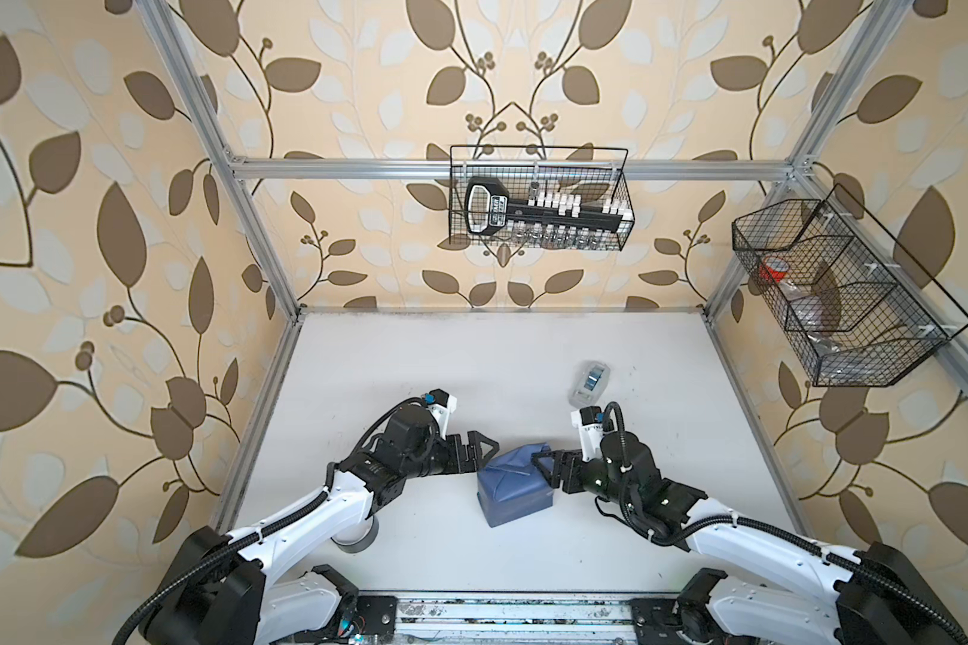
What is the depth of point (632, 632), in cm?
74.7
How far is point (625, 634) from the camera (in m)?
0.747
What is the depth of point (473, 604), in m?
0.784
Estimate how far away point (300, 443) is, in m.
0.983
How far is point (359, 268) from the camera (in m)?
1.153
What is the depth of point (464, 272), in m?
1.166
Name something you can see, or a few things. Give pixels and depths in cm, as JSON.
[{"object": "black socket set rail", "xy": [543, 216], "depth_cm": 85.5}]
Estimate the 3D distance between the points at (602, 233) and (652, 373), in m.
0.404
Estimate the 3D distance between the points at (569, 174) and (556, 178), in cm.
2.8
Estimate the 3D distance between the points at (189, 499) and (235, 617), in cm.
54.2
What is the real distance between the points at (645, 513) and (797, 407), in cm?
56.3
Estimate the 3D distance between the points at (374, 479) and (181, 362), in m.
0.483
